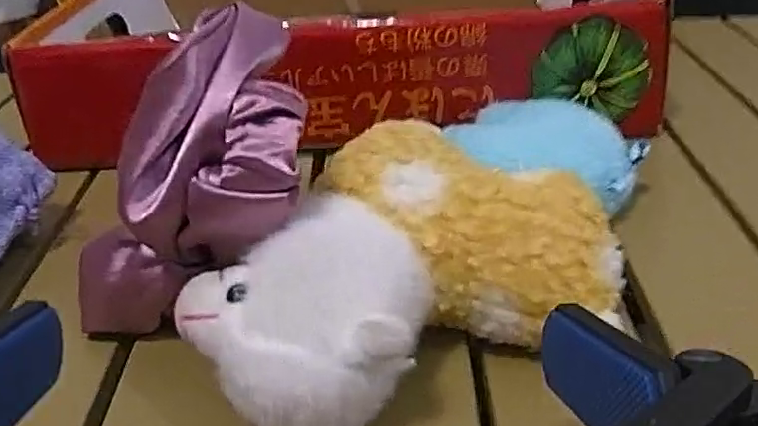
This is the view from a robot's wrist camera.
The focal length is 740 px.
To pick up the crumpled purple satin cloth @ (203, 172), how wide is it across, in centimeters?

I'd say 5.4 cm.

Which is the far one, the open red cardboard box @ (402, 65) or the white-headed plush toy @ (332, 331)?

The open red cardboard box is the farther one.

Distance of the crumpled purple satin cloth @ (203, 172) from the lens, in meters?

It's about 0.203 m away.

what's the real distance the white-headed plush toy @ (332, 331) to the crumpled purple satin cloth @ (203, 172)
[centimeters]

Somewhere around 5.7 cm.

